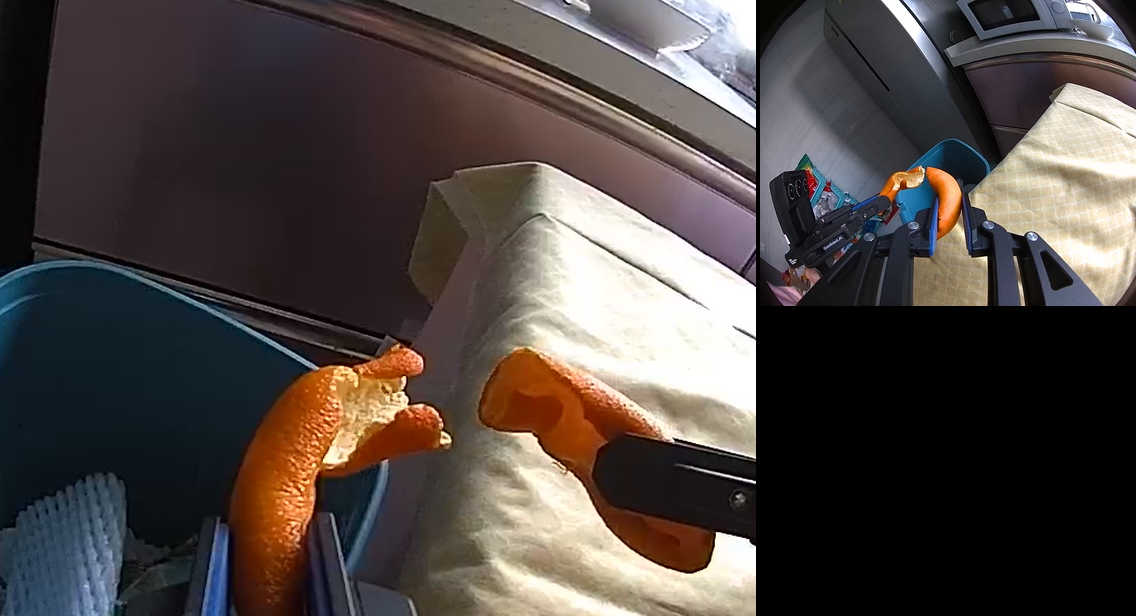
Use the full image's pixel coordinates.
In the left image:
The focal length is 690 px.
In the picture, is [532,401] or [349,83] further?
[349,83]

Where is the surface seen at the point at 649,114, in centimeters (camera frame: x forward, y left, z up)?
(58.1, -25.4, 17.8)

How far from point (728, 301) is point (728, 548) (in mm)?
230

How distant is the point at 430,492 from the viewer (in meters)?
0.241

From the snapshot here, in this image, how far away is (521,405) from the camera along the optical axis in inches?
6.95

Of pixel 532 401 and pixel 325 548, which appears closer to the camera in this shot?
pixel 325 548

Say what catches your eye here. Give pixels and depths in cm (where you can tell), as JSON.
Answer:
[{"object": "pale foam net", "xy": [68, 569]}, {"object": "yellow patterned cloth", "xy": [647, 335], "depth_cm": 33.2}, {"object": "curled orange peel", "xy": [291, 469], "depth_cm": 12.5}]

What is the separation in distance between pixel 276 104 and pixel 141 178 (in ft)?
0.496

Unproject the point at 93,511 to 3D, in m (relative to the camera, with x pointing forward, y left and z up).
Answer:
(0.279, 0.126, -0.091)

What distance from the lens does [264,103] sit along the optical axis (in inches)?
22.38

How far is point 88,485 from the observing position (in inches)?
11.47

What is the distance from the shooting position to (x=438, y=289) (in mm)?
553

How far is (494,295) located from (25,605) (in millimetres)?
268

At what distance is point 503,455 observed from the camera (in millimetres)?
227

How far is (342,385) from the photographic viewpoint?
0.143 metres

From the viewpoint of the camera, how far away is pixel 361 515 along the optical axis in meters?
0.251

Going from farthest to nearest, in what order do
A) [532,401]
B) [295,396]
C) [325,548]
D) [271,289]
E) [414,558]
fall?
[271,289] > [414,558] > [532,401] > [295,396] > [325,548]

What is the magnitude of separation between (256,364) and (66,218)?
434 mm
